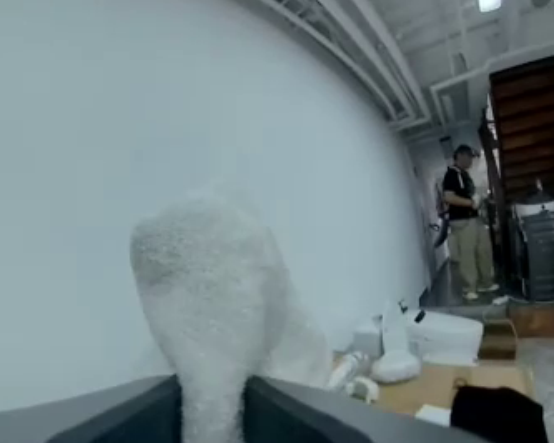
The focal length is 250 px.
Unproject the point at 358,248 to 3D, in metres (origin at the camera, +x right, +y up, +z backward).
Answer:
(0.495, -0.159, -1.539)

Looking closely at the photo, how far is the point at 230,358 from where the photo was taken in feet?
0.311

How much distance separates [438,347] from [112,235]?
199.9cm

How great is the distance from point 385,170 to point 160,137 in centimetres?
219.5

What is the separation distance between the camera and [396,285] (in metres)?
2.084

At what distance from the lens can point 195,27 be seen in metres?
0.863

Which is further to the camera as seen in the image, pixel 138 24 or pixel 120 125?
pixel 138 24

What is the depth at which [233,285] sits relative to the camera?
0.105m

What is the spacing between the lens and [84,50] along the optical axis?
504 millimetres

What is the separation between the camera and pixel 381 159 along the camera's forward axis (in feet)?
7.777

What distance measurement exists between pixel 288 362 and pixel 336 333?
121.2 centimetres

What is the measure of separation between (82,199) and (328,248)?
3.485ft

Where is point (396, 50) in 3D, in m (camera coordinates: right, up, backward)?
(0.986, 1.327, -1.805)

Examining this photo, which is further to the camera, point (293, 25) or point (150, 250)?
point (293, 25)

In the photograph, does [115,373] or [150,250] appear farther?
[115,373]

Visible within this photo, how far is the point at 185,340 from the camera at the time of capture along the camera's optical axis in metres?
0.093

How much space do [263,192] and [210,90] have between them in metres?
0.418

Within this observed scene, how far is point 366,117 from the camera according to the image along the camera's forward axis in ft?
7.549

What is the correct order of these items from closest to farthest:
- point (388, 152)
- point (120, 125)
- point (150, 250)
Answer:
point (150, 250) < point (120, 125) < point (388, 152)

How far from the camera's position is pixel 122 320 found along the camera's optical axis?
1.545 feet

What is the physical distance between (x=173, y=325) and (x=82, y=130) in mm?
627

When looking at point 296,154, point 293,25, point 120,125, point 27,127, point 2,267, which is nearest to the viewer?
point 2,267

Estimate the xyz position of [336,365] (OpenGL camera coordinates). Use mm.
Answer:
(243, -523, -862)
